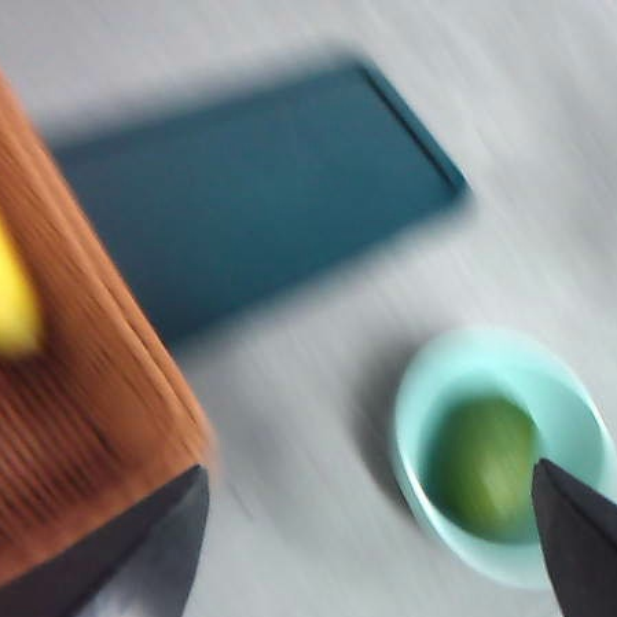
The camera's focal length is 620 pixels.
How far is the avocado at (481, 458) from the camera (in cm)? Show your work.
Real size ≈ 7.2 cm
Endpoints: (477, 536), (486, 396)
Size in pixels = √((486 - 477)² + (536 - 396)²) = 140 px
Depth = focal length · real size / size in pixels = 620 · 7.2 / 140 = 31.9 cm
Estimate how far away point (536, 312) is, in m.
0.43
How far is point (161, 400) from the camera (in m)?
0.26
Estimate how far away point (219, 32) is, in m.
0.45
